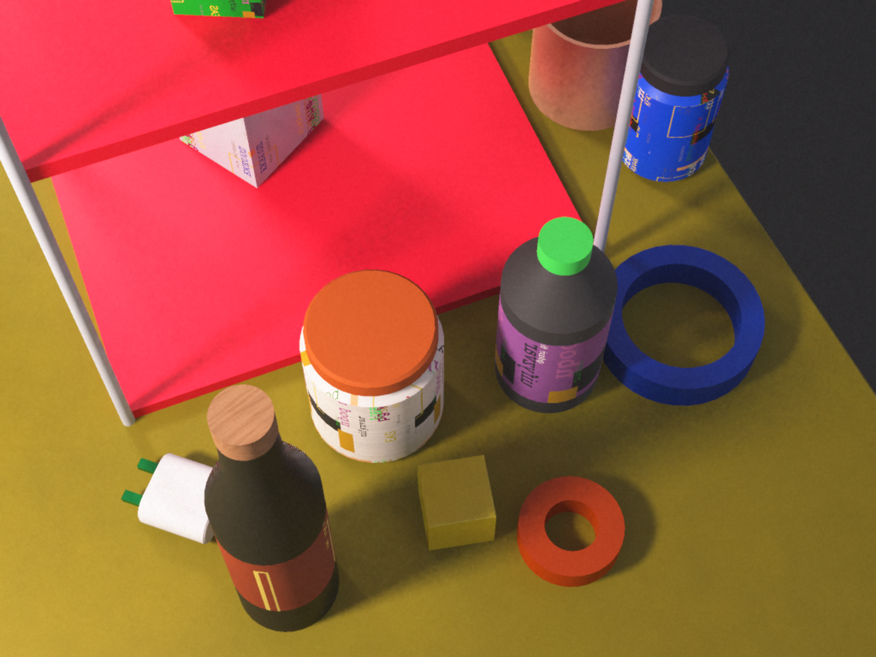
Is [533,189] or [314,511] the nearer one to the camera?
[314,511]

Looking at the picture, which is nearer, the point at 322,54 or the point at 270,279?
the point at 322,54

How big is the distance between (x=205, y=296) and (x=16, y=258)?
13.6 cm

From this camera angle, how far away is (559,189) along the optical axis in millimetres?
949

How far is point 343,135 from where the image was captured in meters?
0.97

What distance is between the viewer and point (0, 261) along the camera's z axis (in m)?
0.93

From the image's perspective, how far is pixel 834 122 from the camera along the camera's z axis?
2.14 meters

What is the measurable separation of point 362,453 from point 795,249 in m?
1.32

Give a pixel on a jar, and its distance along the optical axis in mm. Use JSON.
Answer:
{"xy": [373, 365], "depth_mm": 778}

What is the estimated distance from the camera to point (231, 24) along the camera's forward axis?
0.69 meters

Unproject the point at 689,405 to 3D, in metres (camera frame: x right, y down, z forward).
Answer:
(0.159, 0.048, 0.881)

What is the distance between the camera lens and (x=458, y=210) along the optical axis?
3.086 ft

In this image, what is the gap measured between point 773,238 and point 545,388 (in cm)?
127.5

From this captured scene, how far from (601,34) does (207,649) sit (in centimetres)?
51.6

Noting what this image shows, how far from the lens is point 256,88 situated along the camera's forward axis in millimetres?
666

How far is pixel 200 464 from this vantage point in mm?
842

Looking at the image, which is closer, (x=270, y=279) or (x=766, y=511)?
(x=766, y=511)

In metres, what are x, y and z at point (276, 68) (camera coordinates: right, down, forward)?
(-0.078, -0.125, 0.672)
